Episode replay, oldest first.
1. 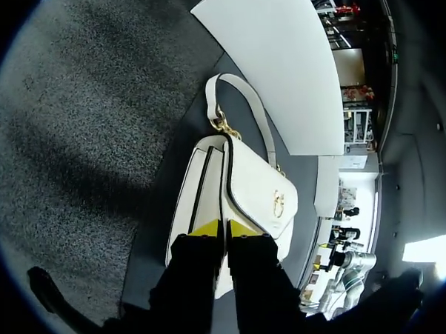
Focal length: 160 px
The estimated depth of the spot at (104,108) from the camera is 9.1 cm.
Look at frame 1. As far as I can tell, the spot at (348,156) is 388.4 cm from the camera.
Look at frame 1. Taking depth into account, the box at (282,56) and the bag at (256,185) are 17.6 cm apart.
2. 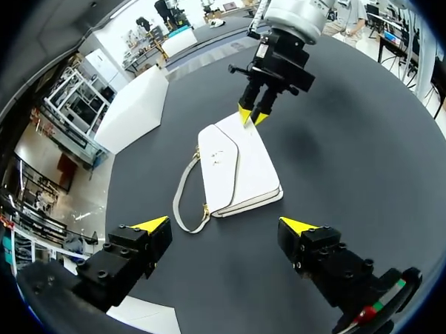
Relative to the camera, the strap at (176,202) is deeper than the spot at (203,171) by 5.6 cm.
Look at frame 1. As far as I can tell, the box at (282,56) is 16.3 cm from the camera.
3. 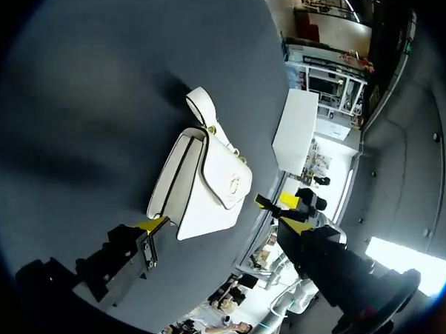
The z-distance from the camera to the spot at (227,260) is 67.8 cm.
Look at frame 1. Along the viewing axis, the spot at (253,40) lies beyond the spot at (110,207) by 5.9 cm.
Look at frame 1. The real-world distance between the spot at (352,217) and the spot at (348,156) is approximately 226.7 cm.
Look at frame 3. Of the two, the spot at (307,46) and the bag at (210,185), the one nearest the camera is the bag at (210,185).
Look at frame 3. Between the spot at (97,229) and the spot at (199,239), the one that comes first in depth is the spot at (97,229).
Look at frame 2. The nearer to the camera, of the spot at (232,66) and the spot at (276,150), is the spot at (232,66).
